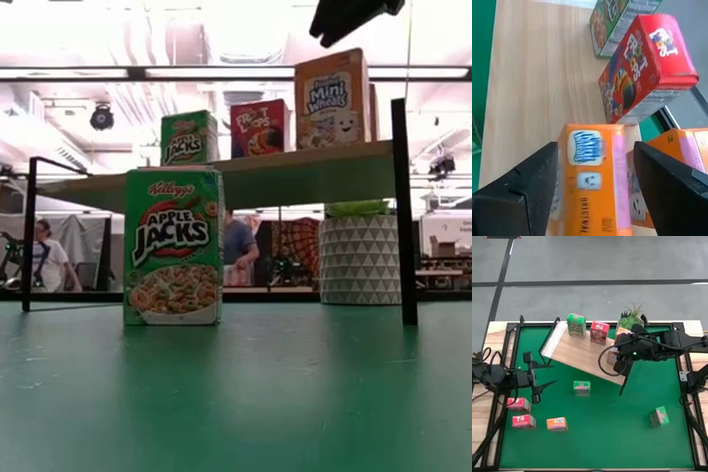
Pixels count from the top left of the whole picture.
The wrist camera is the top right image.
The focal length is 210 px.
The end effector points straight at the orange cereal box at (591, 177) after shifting 0.4 centimeters to the left and 2.1 centimeters down.
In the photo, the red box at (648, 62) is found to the right of the gripper.
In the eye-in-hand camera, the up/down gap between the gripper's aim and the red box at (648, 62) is 3.5 centimeters up.
